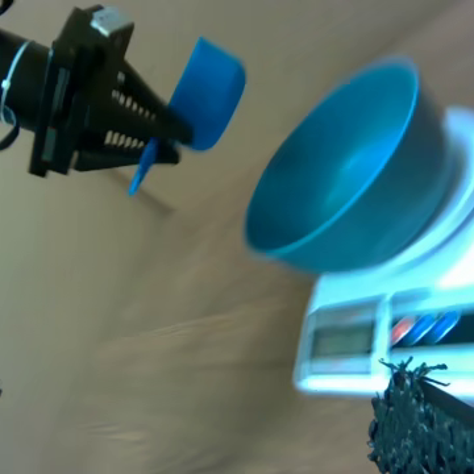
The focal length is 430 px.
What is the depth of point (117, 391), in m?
0.710
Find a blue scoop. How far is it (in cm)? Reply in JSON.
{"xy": [212, 83], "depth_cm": 32.1}
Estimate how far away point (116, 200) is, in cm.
110.8
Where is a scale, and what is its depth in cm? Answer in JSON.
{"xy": [428, 308], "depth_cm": 25.7}
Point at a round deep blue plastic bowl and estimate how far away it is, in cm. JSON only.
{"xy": [368, 206], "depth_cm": 24.8}
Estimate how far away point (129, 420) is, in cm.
60.2
